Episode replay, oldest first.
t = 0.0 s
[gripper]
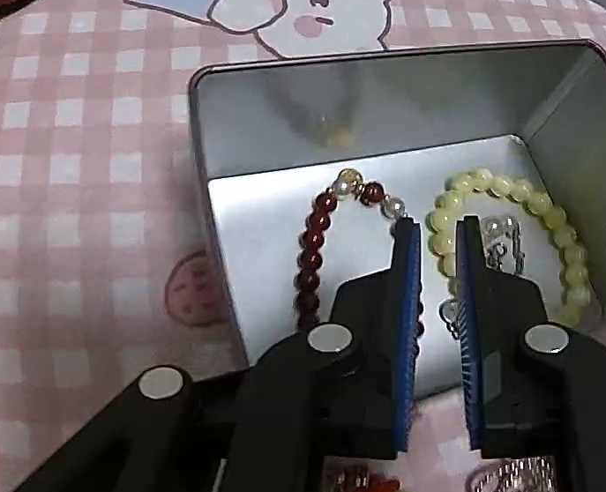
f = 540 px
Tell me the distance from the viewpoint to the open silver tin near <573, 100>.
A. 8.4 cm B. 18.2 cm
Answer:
B
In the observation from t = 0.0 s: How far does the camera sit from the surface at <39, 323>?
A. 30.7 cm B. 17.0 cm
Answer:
B
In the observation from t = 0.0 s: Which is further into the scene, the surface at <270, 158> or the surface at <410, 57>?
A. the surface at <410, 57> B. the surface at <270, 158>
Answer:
B
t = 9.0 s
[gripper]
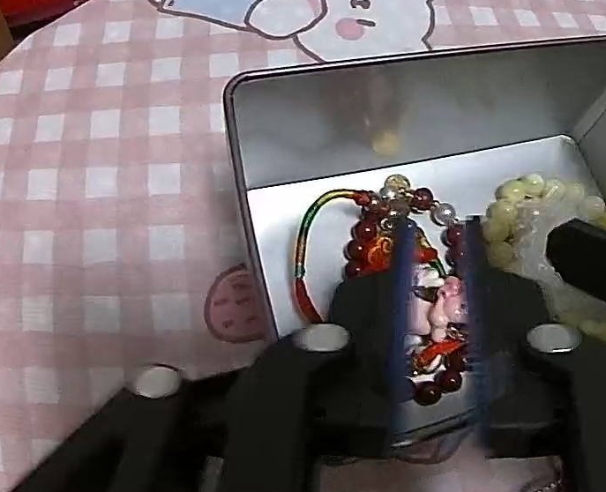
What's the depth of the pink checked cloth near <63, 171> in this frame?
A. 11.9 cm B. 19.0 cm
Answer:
B
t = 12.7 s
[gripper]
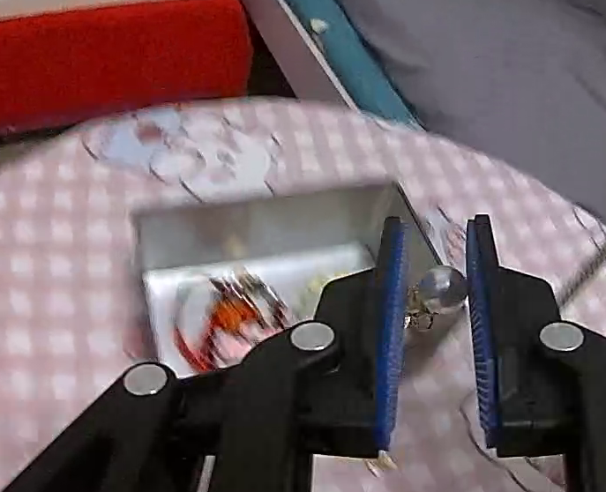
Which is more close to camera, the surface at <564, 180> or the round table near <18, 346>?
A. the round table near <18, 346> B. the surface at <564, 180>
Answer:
A
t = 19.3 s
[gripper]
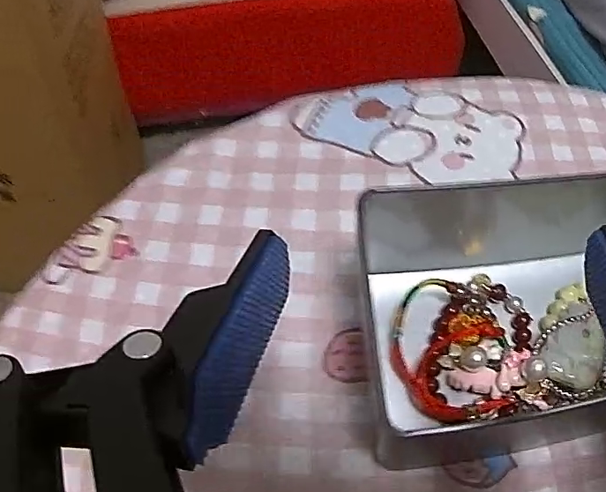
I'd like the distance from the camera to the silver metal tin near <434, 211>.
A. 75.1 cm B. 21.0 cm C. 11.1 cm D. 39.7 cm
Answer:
B
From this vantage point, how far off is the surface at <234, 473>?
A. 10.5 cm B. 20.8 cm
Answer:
B
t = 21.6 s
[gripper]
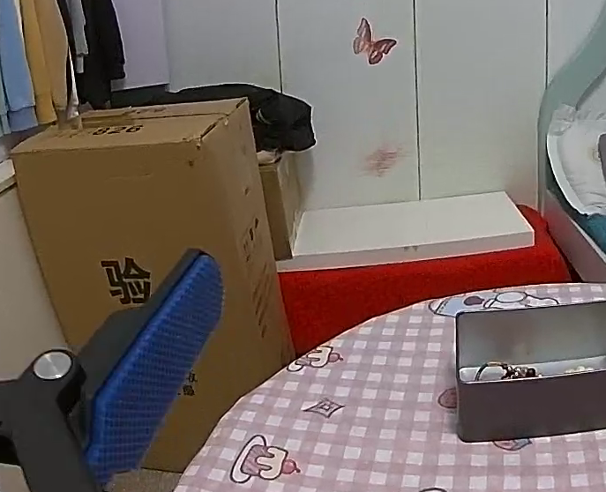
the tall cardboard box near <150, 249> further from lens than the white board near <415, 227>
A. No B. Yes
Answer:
A
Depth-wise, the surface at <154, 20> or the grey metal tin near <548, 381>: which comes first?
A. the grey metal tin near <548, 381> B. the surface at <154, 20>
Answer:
A
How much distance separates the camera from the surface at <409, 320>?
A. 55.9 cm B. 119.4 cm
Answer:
A
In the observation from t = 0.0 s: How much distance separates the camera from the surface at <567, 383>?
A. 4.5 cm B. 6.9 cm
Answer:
B
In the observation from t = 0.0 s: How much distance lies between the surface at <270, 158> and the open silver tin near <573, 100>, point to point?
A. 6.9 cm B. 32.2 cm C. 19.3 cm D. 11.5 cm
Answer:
D
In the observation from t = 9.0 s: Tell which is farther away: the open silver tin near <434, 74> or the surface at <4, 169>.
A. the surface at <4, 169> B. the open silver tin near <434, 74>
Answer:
A
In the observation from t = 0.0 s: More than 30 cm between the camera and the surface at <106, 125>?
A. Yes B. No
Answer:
B
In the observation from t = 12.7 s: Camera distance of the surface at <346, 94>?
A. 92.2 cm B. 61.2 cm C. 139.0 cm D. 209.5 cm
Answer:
A
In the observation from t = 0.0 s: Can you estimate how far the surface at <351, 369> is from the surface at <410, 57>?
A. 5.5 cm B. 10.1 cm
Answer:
B
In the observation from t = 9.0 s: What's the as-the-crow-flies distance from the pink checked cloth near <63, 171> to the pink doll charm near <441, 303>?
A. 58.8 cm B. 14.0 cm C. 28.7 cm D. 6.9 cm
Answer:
B
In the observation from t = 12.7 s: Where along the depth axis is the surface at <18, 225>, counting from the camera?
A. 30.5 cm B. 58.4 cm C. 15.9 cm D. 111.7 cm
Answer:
A
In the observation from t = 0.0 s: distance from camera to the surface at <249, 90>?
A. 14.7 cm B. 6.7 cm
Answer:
A
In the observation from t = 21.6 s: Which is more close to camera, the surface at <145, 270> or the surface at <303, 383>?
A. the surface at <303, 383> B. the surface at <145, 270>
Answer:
A
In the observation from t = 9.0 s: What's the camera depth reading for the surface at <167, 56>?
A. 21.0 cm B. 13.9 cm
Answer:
A
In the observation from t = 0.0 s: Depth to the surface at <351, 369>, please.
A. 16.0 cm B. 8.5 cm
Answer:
B
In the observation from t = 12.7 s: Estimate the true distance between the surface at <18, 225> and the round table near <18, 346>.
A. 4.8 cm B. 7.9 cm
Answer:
B
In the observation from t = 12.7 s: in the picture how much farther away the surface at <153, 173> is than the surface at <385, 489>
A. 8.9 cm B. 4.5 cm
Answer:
A
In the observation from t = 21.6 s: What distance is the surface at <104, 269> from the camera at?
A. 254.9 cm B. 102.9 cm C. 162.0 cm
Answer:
B
